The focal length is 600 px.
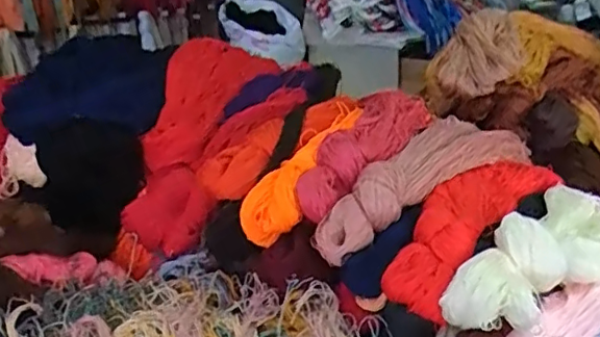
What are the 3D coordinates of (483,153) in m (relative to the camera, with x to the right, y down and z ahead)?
(0.230, -0.019, 0.752)

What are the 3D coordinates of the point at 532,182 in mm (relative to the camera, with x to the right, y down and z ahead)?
(290, 18, 750)

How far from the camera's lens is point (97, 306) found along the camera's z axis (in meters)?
0.747

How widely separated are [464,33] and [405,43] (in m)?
1.642

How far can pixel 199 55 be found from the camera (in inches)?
38.32

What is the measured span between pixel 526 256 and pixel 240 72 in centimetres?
58.9

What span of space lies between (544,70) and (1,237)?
842 millimetres

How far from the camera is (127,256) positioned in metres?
0.850

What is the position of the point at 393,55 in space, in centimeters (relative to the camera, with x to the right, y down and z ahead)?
(40.9, -49.5, 263.5)

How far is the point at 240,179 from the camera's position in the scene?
0.741 meters

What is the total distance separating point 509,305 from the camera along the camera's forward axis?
0.554m

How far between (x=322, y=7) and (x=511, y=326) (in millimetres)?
2147

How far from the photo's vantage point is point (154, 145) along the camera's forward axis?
2.711 ft

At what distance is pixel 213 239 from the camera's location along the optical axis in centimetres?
78.6

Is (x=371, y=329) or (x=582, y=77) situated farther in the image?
(x=582, y=77)

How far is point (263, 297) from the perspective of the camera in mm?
692

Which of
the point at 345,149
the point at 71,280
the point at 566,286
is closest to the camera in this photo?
the point at 566,286

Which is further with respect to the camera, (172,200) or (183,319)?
(172,200)

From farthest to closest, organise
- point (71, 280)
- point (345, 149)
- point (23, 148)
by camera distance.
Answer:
point (23, 148)
point (71, 280)
point (345, 149)

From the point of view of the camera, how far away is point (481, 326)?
555mm

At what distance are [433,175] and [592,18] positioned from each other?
1.597 metres

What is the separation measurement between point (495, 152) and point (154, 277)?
1.530ft

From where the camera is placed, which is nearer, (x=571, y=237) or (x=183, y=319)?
(x=571, y=237)
